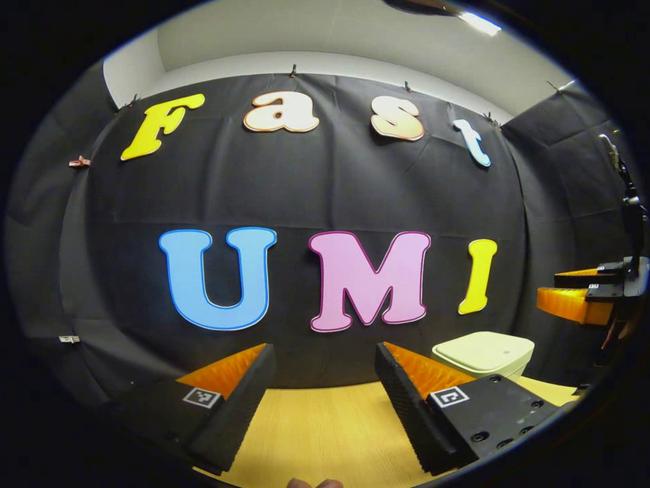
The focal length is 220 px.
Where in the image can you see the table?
(328,419)

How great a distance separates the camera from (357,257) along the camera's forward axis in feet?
1.866

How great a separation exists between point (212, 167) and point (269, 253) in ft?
1.050

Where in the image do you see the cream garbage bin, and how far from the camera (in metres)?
[483,354], 0.303 metres

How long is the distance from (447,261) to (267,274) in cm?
54.1

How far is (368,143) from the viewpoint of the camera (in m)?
0.597

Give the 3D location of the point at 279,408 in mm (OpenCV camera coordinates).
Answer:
(-138, 562, 465)

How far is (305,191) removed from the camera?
557 millimetres

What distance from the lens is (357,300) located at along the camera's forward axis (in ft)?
1.862

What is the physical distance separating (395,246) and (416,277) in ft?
0.409

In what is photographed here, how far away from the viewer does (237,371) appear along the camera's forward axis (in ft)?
0.305

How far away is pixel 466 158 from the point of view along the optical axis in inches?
25.11

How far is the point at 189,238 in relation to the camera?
48.9cm

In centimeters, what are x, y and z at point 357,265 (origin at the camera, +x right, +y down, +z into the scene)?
(8.7, 6.4, 56.9)

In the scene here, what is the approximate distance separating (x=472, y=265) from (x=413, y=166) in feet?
1.394

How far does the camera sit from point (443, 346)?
407 mm
